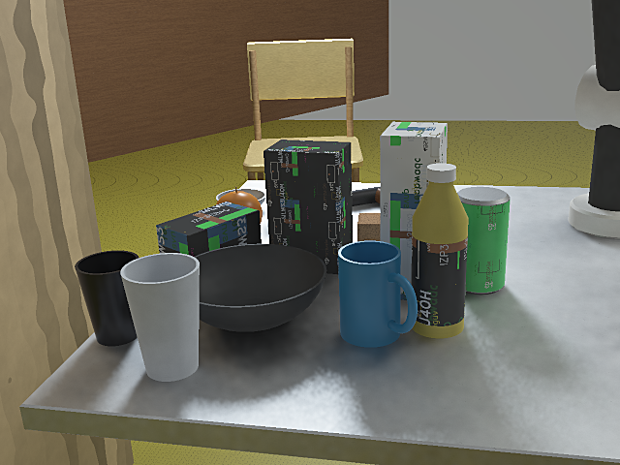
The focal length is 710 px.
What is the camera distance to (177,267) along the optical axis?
0.73 metres

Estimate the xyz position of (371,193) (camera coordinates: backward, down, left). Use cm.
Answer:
(-120.9, -6.7, -10.6)

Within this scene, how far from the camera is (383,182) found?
0.82 metres

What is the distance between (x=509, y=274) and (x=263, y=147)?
1949 mm

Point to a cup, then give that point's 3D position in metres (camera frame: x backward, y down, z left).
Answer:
(107, 295), at (-0.757, 0.068, 0.217)

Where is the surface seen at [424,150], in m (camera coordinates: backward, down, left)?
(-0.792, -0.092, -0.129)

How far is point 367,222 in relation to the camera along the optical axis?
100.4 cm

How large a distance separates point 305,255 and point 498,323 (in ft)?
0.80

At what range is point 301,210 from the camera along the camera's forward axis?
3.048ft

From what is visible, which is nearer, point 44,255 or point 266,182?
point 266,182

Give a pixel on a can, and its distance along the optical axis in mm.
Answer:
(485, 238), 840 mm

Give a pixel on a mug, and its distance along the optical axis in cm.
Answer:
(373,294), 73.9 cm

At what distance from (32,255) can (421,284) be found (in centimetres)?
81.3

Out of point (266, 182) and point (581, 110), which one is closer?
point (266, 182)

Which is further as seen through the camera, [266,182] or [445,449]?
[266,182]

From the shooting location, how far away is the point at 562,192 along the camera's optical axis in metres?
1.24

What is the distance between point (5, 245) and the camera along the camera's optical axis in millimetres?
1204

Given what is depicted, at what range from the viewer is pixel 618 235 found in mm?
1019

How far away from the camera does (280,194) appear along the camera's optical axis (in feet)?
3.05

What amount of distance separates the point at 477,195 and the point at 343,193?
175 mm
